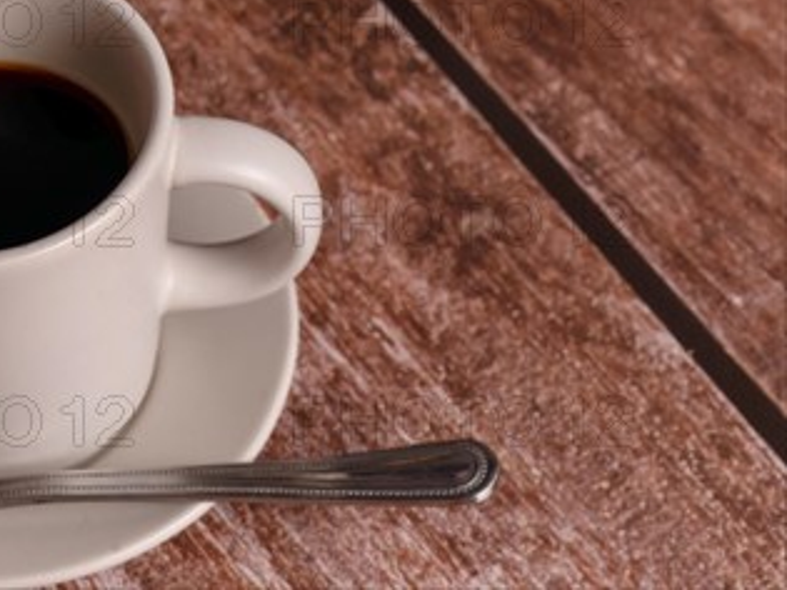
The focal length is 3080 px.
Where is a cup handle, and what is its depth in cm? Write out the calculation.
Pixel: (266, 183)
Edge pixels: (236, 303), (251, 126)
Apparent size = sqrt((251 - 236)**2 + (303 - 126)**2) = 178 px
Physical size ~ 3.3 cm
Distance = focal length * physical size / apparent size = 3080 * 3.3 / 178 = 57.1 cm
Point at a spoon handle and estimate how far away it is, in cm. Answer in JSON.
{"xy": [276, 481], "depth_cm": 57.4}
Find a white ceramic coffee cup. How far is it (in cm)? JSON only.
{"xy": [53, 291], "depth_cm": 54.7}
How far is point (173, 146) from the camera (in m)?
0.56
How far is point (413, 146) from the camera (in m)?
0.65
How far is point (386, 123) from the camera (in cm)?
65.7
